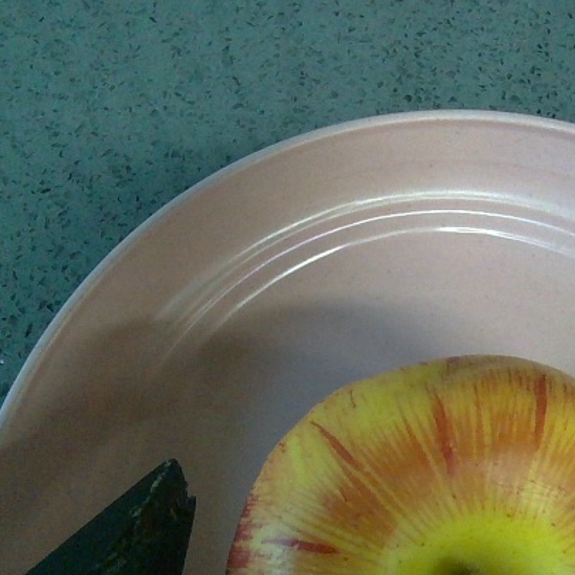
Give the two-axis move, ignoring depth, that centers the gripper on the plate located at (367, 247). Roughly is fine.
Left: 1 centimeter, then up: 2 centimeters
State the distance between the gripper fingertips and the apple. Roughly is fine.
Roughly 3 centimeters
